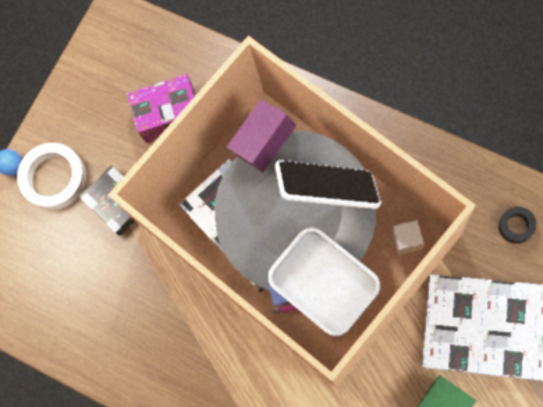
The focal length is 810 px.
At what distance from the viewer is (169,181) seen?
1248mm

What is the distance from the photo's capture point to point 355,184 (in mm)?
1120

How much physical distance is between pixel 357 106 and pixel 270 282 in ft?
1.169

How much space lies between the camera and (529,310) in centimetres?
116.5

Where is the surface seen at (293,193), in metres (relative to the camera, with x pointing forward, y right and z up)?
(1.073, 0.029, 0.013)

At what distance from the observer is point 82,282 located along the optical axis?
1279 millimetres

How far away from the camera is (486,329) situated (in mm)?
1164

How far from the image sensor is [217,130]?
1.275 metres

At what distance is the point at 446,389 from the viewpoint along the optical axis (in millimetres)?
1108

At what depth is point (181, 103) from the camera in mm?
1288

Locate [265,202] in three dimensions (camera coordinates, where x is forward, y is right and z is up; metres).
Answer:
(1.189, -0.009, 0.001)

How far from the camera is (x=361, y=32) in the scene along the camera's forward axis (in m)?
2.321

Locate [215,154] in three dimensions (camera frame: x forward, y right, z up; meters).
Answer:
(1.308, -0.090, 0.078)
